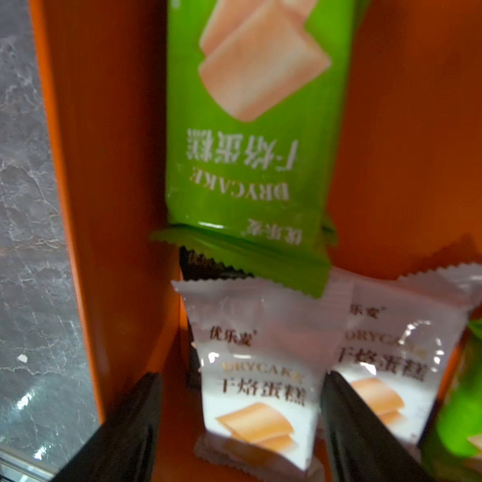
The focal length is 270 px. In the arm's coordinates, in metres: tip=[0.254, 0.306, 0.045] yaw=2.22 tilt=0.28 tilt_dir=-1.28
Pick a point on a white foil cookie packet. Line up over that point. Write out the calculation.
White foil cookie packet: at (267, 333)
Going straight down, the gripper lands at: (239, 389)
Gap right in the image ≈ 0.008 m
Gap up in the image ≈ 0.022 m
Image right, in the arm's axes = (cos(yaw), sin(yaw)) = (cos(2.22), sin(2.22)) = (-0.605, 0.797)
Image up, in the arm's axes = (-sin(yaw), cos(yaw)) = (-0.797, -0.605)
Move = gap right · image right + gap up · image up = 0.008 · (-0.605, 0.797) + 0.022 · (-0.797, -0.605) = (-0.022, -0.007) m
New position = tip + move = (0.254, 0.306) + (-0.022, -0.007) = (0.232, 0.299) m
Length of the move = √((-0.022)² + (-0.007)²) = 0.023 m
Lined up before moving (within 0.02 m)? 0.023 ≥ 0.02, so no
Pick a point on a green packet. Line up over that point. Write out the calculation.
Green packet: at (256, 56)
Going straight down, the gripper lands at: (239, 389)
Gap right in the image ≈ 0.003 m
Gap up in the image ≈ 0.095 m
Image right, in the arm's axes = (cos(yaw), sin(yaw)) = (cos(2.22), sin(2.22)) = (-0.605, 0.797)
Image up, in the arm's axes = (-sin(yaw), cos(yaw)) = (-0.797, -0.605)
Move = gap right · image right + gap up · image up = 0.003 · (-0.605, 0.797) + 0.095 · (-0.797, -0.605) = (-0.078, -0.055) m
New position = tip + move = (0.254, 0.306) + (-0.078, -0.055) = (0.176, 0.251) m
Length of the move = √((-0.078)² + (-0.055)²) = 0.095 m
Lined up before moving (within 0.02 m)? 0.095 ≥ 0.02, so no
